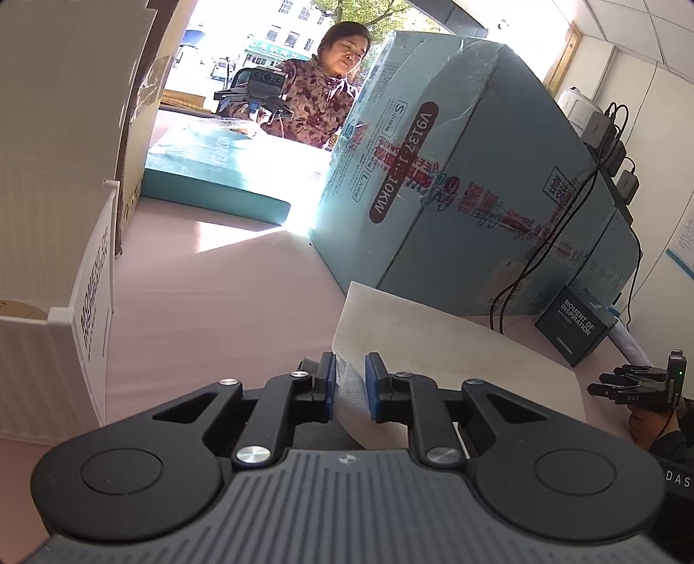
front-most of pixel x=335, y=205, pixel x=488, y=29	pixel x=335, y=205
pixel x=131, y=331 depth (from camera)	180 mm
sensor-to-pixel x=515, y=256 distance	375 mm
camera depth of pixel x=230, y=280	269 mm
